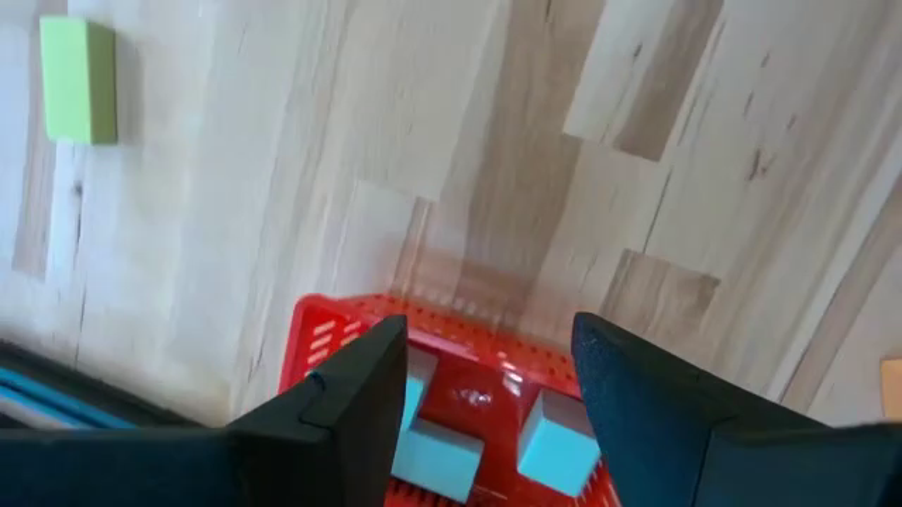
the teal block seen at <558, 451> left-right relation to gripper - right
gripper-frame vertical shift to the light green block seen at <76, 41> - 8 centimetres up
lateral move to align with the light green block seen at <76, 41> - 20 centimetres left
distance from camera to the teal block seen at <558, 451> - 20 centimetres
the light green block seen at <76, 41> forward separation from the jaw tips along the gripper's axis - 16 centimetres
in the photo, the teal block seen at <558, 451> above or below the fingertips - below
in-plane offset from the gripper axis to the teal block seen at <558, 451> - 4 centimetres right, 9 centimetres down
